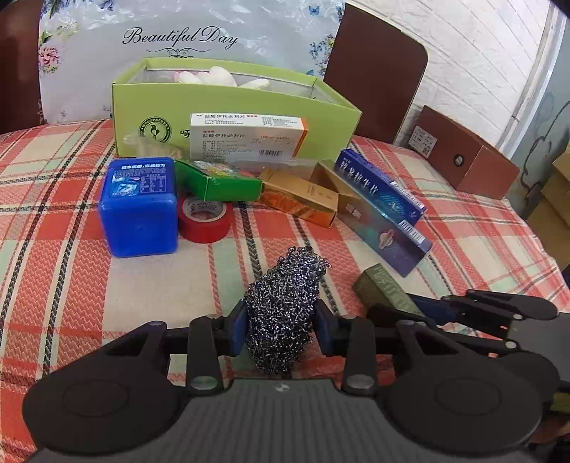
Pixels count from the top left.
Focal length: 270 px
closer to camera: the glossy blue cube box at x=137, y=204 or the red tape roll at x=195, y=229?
glossy blue cube box
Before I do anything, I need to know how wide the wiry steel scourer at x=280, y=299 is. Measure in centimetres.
3.7
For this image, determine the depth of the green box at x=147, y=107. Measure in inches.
8.4
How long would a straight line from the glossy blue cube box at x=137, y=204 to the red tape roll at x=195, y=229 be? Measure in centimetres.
5.5
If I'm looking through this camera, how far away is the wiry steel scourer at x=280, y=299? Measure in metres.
0.136
